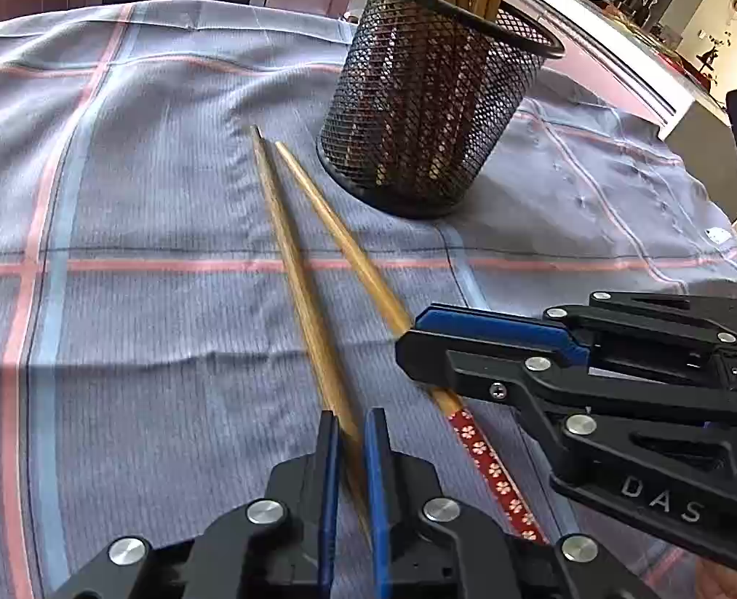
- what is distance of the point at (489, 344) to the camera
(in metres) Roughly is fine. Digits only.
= 0.13
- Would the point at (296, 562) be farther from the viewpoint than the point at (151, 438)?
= No.
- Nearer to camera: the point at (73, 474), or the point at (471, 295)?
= point at (73, 474)
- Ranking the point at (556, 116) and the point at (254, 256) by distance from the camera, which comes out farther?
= point at (556, 116)
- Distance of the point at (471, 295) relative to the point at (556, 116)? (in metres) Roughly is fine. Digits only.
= 0.27
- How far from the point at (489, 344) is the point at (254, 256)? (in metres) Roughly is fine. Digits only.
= 0.09
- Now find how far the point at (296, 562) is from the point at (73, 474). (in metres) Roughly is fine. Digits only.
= 0.07
